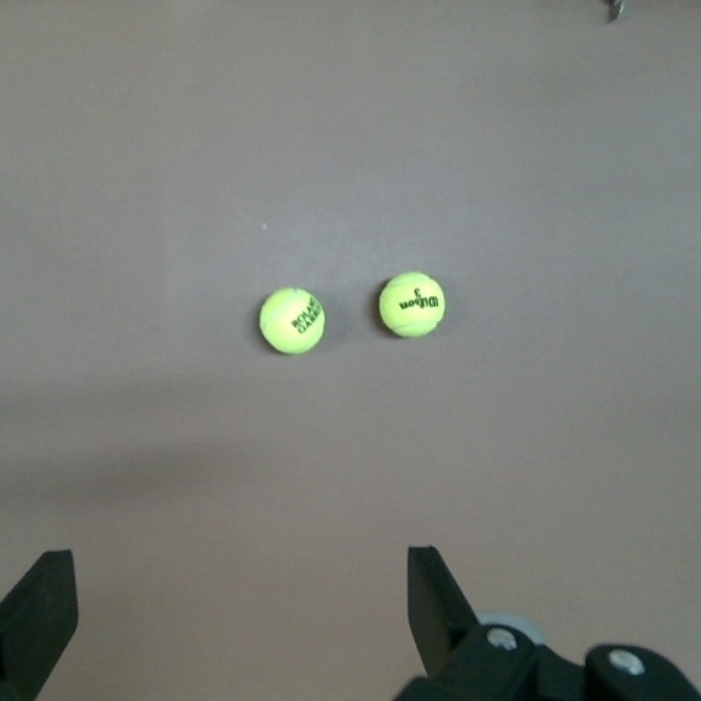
Input: Is the Wilson ball at [412, 304] located on the left relative to the gripper in this image?
Output: no
Input: Before approaching the inner ball at [291, 320], how far must I move horizontally and vertically to be lined up in cm? Use signs: + is left and up.
Output: -2.7, +4.5
Input: Would the gripper still be short of the inner ball at [291, 320] after advancing 60 cm in the direction it points?
Output: no
